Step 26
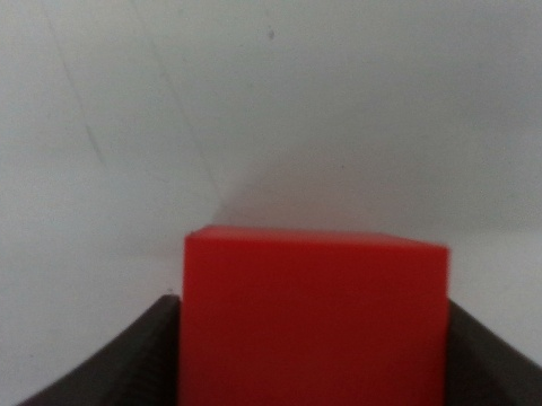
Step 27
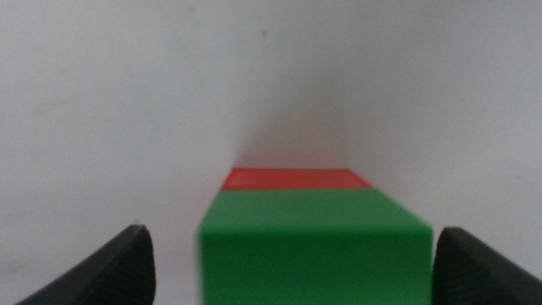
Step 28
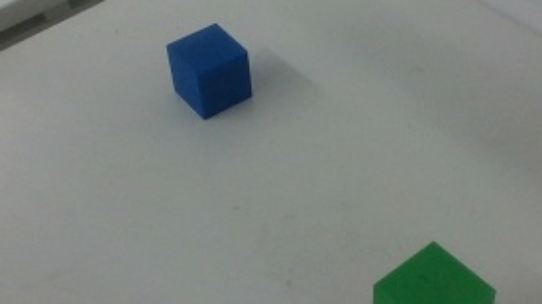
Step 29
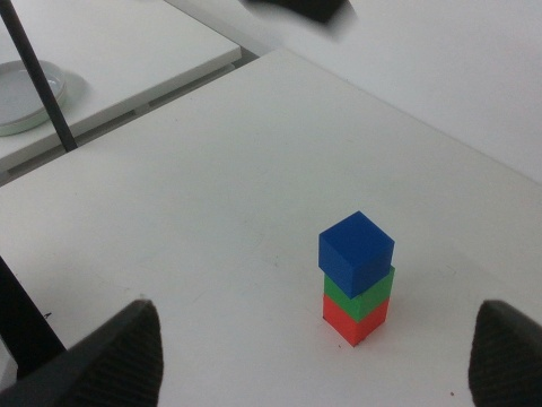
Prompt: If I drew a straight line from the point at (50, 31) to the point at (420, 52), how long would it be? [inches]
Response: 28.3 inches

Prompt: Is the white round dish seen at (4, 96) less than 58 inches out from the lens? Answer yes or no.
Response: yes

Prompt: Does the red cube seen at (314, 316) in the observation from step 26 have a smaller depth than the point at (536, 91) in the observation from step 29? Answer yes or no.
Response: yes

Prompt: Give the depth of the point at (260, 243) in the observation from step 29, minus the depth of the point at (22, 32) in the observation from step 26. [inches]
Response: 20.1 inches

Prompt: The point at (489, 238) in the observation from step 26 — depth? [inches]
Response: 6.0 inches

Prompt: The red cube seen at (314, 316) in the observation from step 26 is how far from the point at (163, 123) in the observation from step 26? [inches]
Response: 3.0 inches

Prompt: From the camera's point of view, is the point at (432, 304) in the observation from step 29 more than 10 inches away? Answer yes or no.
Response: yes

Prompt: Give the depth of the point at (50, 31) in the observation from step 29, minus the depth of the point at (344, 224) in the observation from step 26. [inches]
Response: 34.3 inches

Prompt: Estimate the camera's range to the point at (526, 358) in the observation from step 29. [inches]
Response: 3.6 inches

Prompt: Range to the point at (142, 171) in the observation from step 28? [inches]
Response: 28.1 inches

